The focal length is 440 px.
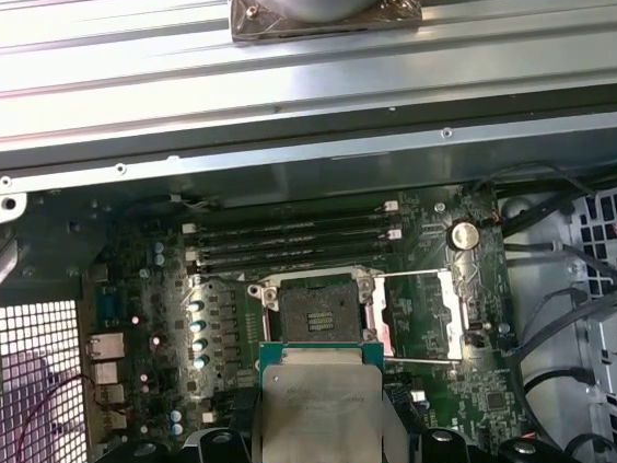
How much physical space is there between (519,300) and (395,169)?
0.529 ft

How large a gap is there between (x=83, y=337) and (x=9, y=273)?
0.107 metres

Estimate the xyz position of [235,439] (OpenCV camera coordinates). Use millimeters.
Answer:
(-18, 51, 104)

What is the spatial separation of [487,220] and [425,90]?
0.384 feet

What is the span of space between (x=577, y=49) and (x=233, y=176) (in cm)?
30.2

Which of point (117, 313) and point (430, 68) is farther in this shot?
point (430, 68)

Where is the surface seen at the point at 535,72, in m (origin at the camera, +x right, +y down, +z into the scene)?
(0.183, -0.128, 0.355)

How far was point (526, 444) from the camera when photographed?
0.353ft

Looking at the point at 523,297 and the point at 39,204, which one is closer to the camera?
the point at 39,204

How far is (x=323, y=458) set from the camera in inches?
6.07

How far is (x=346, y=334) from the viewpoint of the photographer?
317 mm

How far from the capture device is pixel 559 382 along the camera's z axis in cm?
33.2

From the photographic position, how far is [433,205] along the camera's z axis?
0.331 metres

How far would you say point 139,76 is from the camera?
0.359m

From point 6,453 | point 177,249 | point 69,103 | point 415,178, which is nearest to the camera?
point 6,453

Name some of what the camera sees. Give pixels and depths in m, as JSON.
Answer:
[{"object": "cpu cover", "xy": [423, 313], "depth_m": 0.323}]

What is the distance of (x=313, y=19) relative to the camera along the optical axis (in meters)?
0.352

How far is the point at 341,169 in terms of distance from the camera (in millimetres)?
248
